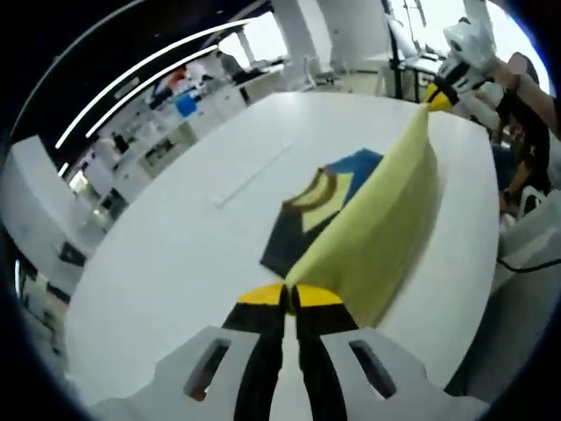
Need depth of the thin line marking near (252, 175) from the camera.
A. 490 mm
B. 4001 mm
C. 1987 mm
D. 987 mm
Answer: A
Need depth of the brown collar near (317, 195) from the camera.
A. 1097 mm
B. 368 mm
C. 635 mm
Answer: B
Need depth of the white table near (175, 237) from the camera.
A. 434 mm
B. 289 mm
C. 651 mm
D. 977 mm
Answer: A
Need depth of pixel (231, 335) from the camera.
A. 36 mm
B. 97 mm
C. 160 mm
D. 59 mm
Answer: D
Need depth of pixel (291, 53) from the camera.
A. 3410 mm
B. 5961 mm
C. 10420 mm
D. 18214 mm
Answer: A
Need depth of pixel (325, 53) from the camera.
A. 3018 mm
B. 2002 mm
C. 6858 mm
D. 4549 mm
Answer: A
